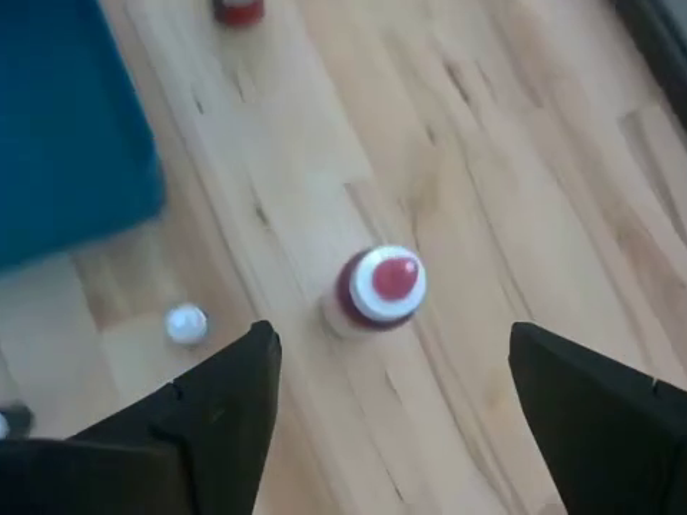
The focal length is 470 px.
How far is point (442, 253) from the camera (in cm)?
28.2
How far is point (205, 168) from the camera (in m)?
0.269
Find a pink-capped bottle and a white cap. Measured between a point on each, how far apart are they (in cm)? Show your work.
Pink-capped bottle: pixel (374, 299), depth ≈ 17.0 cm
White cap: pixel (390, 273), depth ≈ 17.0 cm
Offset in the image plane ≈ 1.1 cm
Depth offset = 17.0 − 17.0 = 0.0 cm
Straight-line distance = √(offset in the image plane² + depth offset²) = √(1.1² + 0.0²) = 1.1 cm
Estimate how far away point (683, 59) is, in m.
0.324
